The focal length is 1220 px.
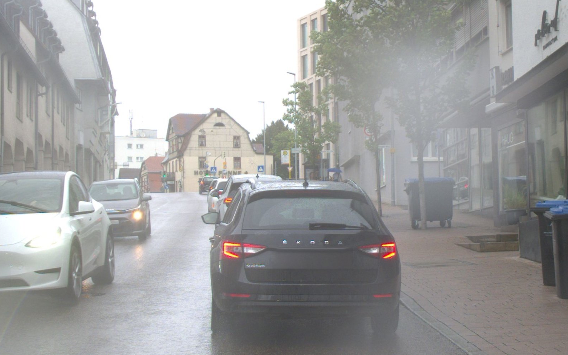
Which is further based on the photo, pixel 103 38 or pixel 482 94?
pixel 103 38

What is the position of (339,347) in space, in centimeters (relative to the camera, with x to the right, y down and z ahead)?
(47, 144, 1042)

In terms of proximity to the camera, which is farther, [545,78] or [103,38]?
[103,38]

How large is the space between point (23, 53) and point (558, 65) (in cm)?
3436

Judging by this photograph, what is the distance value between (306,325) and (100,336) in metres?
2.25

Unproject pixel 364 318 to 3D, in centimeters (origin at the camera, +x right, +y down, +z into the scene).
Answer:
(70, 121, 1057)

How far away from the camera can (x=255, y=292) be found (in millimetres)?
10418

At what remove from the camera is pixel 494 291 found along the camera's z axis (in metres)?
15.1

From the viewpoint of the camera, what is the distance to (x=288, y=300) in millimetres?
10367

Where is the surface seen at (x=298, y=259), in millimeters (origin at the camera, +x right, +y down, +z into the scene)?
(123, 693, 10439)

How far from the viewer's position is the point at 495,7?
104 feet

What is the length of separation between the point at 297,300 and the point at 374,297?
666 millimetres

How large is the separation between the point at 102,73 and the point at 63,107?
11.6 meters

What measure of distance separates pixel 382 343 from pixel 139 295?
16.1 feet

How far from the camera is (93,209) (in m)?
15.4

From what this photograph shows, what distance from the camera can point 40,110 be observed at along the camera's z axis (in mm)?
53240

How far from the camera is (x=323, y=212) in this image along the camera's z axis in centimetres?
1046

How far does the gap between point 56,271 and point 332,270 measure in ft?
15.4

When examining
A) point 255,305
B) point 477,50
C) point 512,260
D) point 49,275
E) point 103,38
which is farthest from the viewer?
point 103,38

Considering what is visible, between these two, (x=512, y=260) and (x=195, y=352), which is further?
(x=512, y=260)

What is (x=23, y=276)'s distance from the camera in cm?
1391

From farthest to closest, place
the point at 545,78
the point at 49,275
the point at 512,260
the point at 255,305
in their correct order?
the point at 512,260 > the point at 545,78 > the point at 49,275 > the point at 255,305

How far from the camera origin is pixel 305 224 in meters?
10.5
